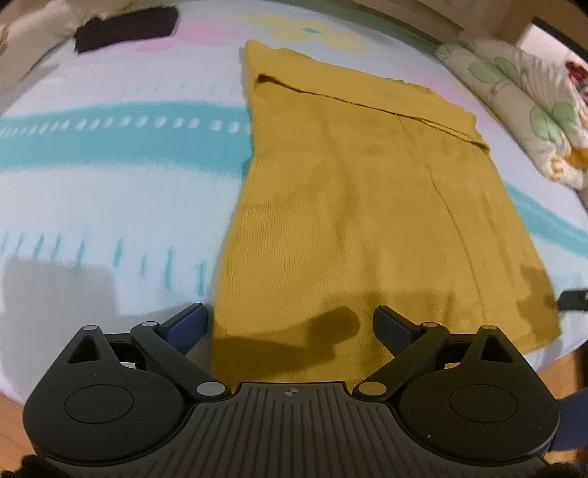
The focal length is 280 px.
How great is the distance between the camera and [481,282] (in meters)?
0.209

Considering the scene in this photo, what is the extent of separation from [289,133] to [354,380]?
20.3 centimetres

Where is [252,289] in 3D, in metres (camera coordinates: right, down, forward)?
(-0.025, 0.017, 0.154)

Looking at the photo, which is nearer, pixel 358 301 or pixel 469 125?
pixel 358 301

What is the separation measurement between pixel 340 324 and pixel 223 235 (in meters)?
0.090

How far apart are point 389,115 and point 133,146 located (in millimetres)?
295

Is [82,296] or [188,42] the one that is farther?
[188,42]

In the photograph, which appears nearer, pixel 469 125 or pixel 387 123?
pixel 387 123

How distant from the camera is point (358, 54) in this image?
0.446m

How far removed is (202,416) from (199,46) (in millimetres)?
457

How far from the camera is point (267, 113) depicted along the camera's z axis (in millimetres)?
237

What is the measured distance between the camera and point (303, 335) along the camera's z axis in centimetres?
15.0

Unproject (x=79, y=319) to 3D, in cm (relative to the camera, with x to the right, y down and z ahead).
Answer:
(-12.3, 3.4, 11.7)

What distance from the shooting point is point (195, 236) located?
0.165 metres

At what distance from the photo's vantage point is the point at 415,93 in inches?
14.69

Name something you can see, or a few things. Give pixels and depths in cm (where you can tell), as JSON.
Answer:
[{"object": "floral quilt", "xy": [532, 107]}, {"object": "dark folded cloth", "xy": [124, 27]}, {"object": "mustard-yellow knit garment", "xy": [349, 205], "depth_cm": 20.3}]

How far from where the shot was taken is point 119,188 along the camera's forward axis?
0.165 m

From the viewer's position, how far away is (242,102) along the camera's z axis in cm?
24.4
